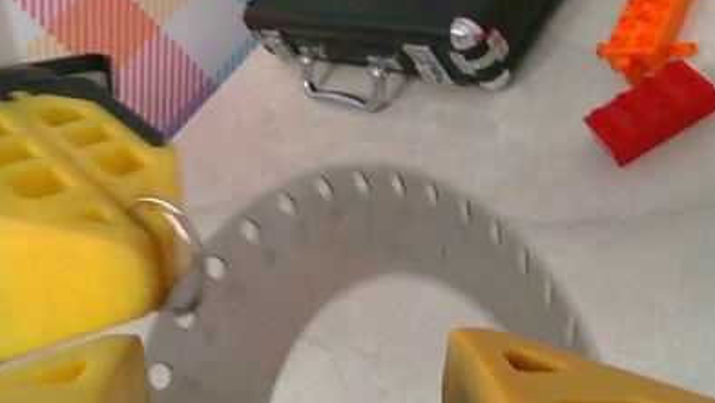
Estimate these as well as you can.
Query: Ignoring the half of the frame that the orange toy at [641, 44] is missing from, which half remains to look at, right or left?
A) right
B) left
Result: A
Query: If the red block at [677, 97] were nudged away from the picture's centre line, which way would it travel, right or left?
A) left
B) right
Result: B
